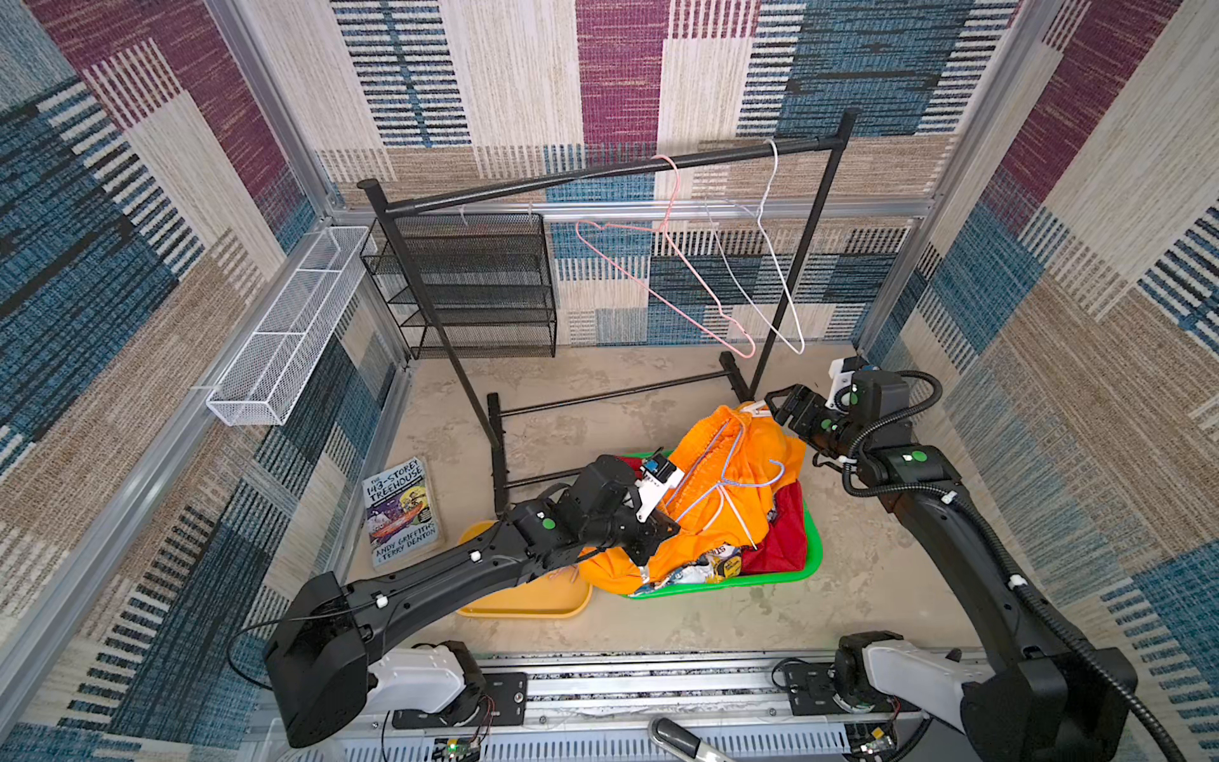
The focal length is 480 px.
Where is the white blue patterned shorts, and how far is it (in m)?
(725, 560), 0.797 m
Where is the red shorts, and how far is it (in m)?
(780, 542), 0.833 m
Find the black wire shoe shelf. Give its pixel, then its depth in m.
(488, 276), 1.112 m
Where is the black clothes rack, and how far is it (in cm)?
(493, 433), 98.8 cm
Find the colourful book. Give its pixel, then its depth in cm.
(400, 519), 92.1 cm
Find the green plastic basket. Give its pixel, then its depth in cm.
(747, 579), 80.6 cm
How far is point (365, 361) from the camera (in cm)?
110.3
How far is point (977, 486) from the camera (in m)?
0.890
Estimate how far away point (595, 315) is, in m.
1.197
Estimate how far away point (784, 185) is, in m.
0.945
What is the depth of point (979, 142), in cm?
85.2
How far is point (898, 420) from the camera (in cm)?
58.5
